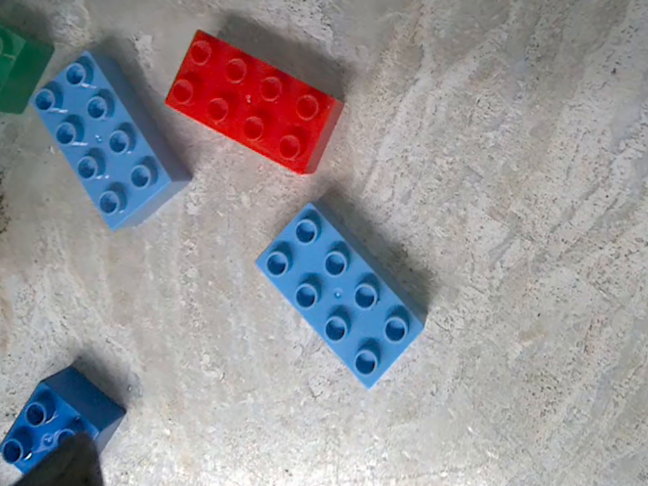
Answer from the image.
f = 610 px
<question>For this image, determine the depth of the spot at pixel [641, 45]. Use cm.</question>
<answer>About 22.2 cm</answer>
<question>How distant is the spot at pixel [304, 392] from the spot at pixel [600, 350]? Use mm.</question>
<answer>About 118 mm</answer>
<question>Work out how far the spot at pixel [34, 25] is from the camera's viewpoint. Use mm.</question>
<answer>About 276 mm</answer>
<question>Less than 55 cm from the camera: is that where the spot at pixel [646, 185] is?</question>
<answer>Yes</answer>
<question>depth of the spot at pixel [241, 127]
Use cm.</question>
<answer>About 24.1 cm</answer>
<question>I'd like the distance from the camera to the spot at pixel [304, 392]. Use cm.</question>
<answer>About 26.7 cm</answer>
